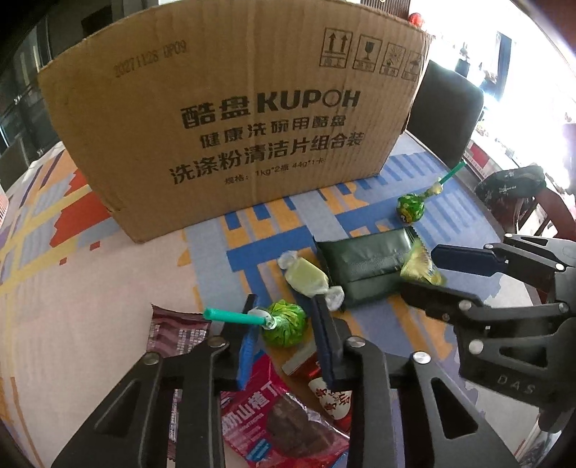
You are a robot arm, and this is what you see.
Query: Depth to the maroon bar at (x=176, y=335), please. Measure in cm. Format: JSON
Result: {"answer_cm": 10.8}
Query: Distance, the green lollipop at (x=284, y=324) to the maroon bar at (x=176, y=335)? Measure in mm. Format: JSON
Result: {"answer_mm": 63}
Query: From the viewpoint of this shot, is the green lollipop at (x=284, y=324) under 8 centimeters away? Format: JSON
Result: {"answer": false}
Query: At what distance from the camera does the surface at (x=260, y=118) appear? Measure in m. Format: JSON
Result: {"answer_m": 0.105}
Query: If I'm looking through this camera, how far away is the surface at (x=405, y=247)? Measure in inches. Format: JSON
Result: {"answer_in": 5.7}
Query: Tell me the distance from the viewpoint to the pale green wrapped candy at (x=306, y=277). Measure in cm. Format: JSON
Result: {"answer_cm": 13.0}
